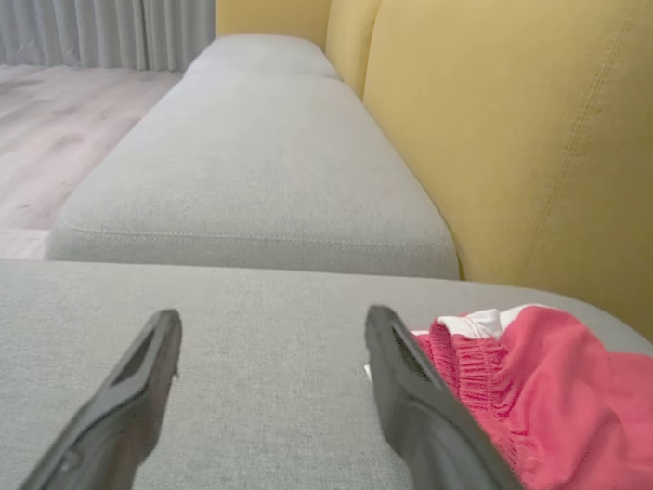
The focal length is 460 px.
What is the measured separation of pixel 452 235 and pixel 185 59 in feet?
10.550

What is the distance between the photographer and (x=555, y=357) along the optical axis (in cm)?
25.9

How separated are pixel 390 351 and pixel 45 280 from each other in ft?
1.218

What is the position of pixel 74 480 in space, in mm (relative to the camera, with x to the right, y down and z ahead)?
(-35, 33, 58)

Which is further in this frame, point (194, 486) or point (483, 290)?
point (483, 290)

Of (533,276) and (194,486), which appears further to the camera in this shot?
(533,276)

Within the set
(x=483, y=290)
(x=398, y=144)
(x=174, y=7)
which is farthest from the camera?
(x=174, y=7)

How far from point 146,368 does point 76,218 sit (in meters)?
0.557

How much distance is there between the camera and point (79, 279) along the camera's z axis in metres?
0.375

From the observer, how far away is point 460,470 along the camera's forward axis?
7.0cm

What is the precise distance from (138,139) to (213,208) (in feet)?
0.992

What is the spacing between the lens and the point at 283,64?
1.587 m

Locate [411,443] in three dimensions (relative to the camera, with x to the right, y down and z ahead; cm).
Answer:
(1.6, 3.6, 8.3)

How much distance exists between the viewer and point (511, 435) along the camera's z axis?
0.723 ft

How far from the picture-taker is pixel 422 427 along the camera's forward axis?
3.14 inches

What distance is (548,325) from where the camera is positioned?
297mm

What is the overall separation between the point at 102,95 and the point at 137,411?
9.580 feet

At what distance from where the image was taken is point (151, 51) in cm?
330.6

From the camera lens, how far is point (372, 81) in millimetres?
1377

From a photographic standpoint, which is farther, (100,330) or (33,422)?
(100,330)

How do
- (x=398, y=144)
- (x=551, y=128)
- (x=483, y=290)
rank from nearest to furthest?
(x=483, y=290), (x=551, y=128), (x=398, y=144)

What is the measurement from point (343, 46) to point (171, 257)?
151.4cm

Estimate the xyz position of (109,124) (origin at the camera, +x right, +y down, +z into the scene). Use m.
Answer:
(-1.012, -0.567, 2.074)
